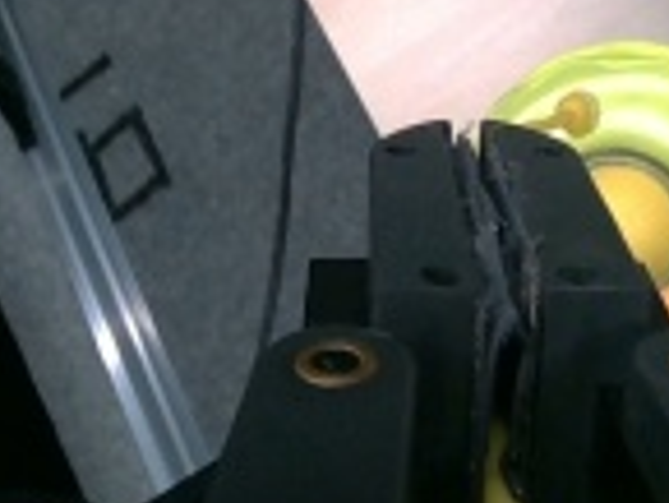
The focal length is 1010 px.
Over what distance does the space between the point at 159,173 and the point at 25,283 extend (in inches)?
11.01

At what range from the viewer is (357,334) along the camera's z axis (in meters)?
0.080

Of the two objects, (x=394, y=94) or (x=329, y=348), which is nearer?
(x=329, y=348)

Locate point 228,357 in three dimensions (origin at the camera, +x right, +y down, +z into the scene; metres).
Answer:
(-0.136, 0.134, 1.321)

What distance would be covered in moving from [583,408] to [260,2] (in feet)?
4.057

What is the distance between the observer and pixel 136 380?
54.59 inches

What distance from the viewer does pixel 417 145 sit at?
131mm

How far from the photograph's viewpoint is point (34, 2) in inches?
57.29

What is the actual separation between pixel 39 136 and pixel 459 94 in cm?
108.4

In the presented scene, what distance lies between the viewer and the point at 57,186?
144.0 cm

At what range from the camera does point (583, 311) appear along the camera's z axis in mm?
85

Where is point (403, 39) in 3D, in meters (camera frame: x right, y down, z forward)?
(0.035, -0.107, 0.498)

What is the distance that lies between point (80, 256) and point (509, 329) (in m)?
1.380

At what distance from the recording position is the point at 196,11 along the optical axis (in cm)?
131.8

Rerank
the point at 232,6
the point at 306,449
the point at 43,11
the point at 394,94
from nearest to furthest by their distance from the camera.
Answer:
the point at 306,449
the point at 394,94
the point at 232,6
the point at 43,11

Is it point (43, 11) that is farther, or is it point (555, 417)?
point (43, 11)

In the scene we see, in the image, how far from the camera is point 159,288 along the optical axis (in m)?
1.367

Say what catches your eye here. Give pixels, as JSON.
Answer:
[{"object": "translucent yellow-green disc", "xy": [657, 177]}]
